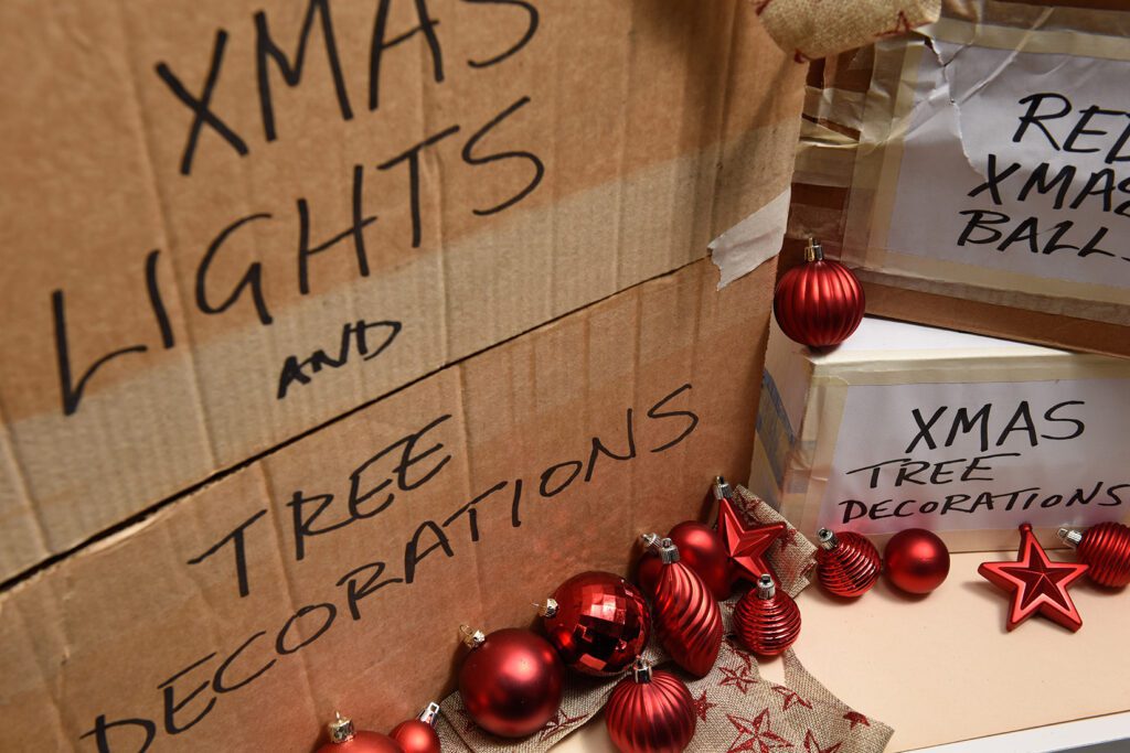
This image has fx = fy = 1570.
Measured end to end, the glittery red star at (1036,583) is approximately 2.9 inches.
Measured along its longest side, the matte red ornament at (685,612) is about 3.4 inches.
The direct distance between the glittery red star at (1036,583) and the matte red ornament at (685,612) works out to 9.1 inches.
